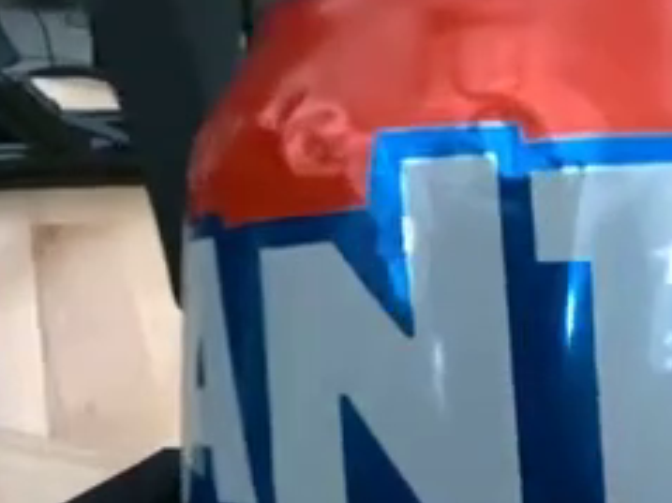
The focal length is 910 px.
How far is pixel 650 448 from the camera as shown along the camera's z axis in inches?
2.77

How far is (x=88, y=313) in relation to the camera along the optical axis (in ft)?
1.47

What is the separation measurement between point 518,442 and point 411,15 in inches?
1.42

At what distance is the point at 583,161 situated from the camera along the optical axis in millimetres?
71

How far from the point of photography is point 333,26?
81 millimetres

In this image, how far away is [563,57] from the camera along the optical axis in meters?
0.07

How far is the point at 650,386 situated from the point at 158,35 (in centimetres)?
7.5

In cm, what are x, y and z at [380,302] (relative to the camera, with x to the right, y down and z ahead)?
(0.4, 0.4, 7.2)

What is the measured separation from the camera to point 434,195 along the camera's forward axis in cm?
7.2

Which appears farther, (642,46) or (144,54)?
(144,54)

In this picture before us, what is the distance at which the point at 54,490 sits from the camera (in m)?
0.28

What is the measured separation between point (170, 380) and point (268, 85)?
0.34m

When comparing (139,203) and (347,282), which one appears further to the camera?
(139,203)

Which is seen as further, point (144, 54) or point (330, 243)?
point (144, 54)

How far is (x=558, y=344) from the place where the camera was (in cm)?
7.0

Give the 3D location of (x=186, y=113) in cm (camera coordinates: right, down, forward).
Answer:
(-1.8, -1.7, 11.5)

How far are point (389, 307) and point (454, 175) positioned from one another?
1.2 cm

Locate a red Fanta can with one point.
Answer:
(510, 375)
